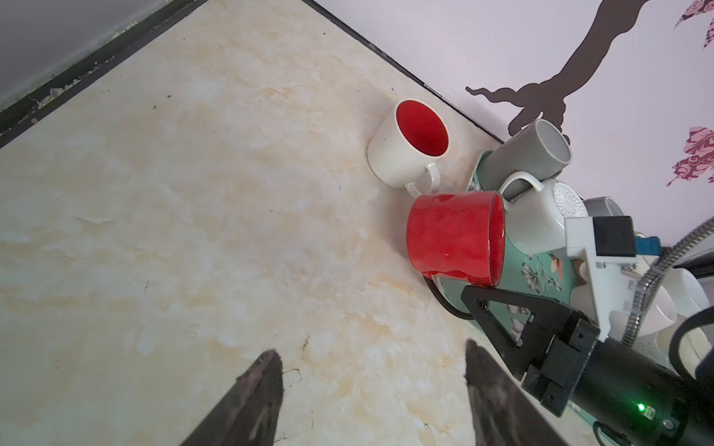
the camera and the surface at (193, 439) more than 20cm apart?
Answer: no
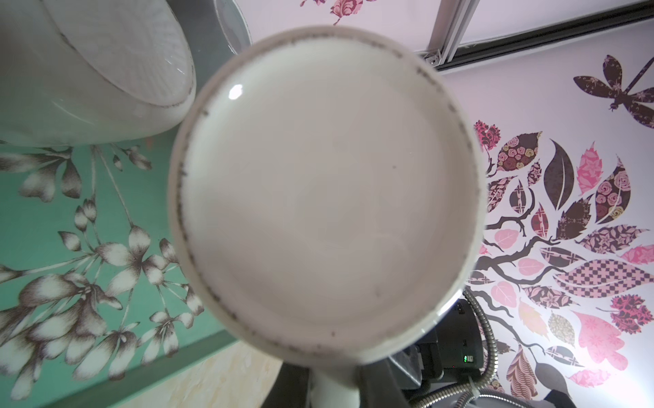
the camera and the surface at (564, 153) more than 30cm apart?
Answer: yes
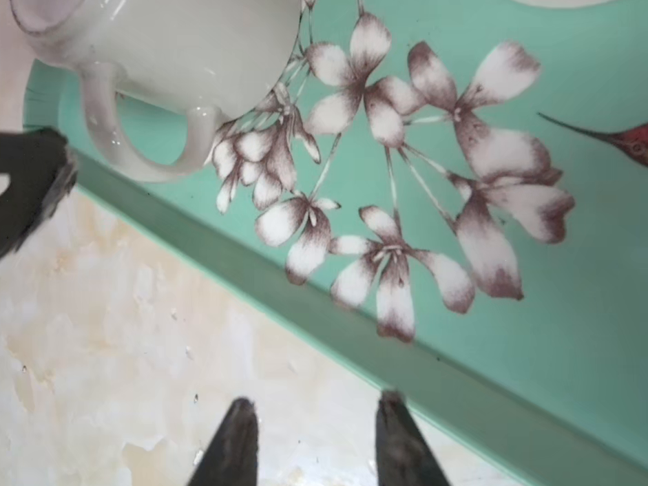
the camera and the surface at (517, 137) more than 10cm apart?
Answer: yes
